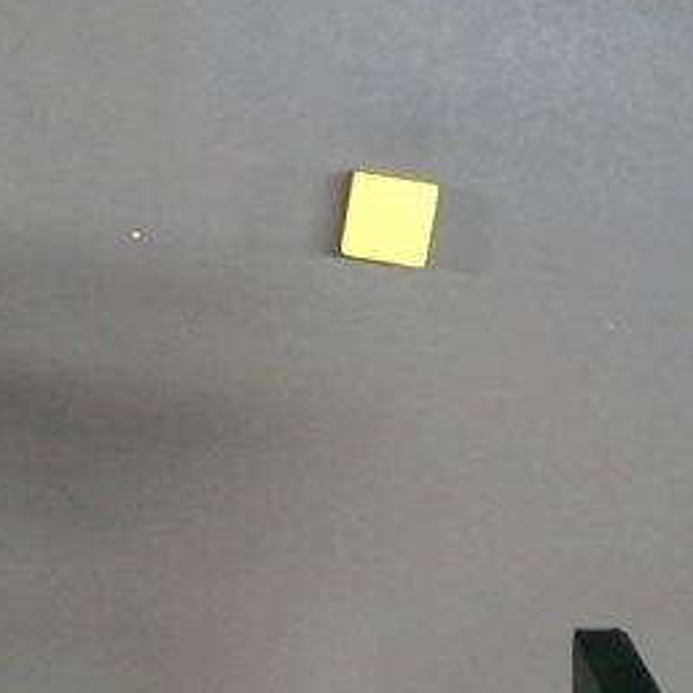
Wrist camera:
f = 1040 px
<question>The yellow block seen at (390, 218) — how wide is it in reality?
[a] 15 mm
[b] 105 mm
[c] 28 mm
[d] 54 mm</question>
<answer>[d] 54 mm</answer>
